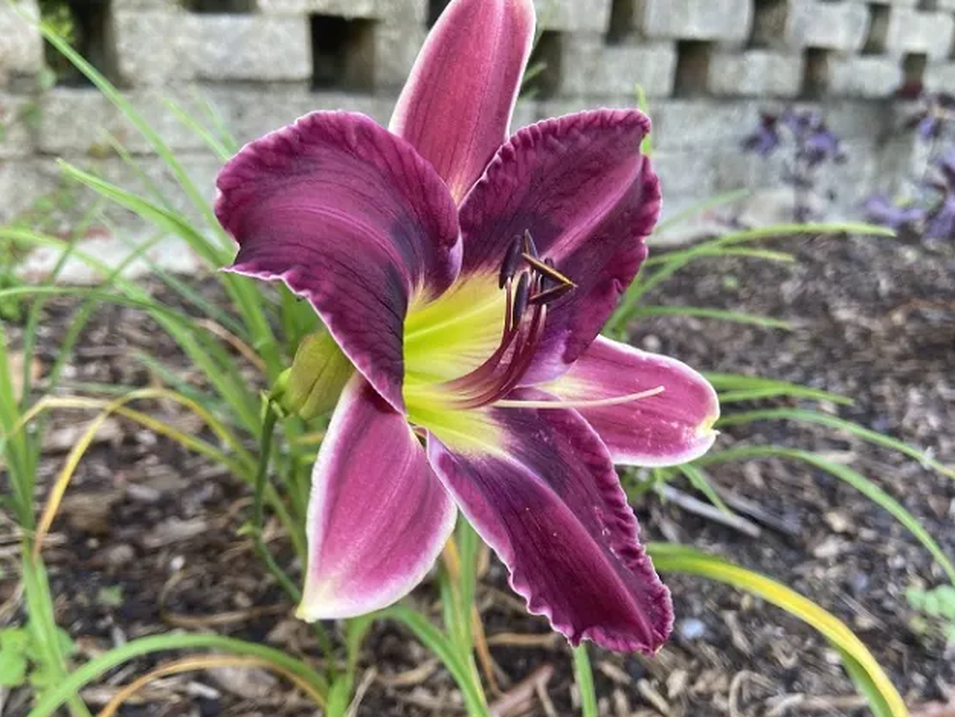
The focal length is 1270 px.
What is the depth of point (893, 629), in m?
0.608
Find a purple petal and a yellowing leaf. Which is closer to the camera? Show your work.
Purple petal: at (345, 229), depth ≈ 34.1 cm
Yellowing leaf: at (838, 638), depth ≈ 44.7 cm
Compare the depths: 34.1 < 44.7
Answer: purple petal
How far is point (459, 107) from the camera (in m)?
0.378
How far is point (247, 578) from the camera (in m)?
0.557
